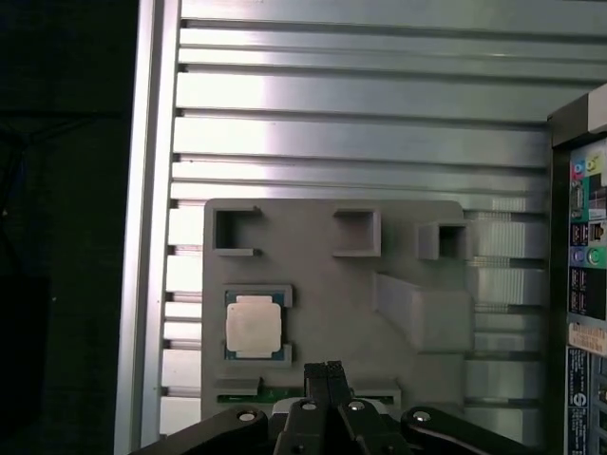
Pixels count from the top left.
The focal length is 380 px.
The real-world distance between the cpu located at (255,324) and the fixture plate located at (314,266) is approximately seven centimetres.
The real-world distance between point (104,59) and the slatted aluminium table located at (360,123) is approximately one hundred seventeen centimetres.
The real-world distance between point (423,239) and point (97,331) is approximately one hundred sixteen centimetres.
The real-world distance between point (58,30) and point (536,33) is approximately one hundred thirty-eight centimetres.
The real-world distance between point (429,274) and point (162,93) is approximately twenty-eight centimetres.
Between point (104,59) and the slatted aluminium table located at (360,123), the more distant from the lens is point (104,59).
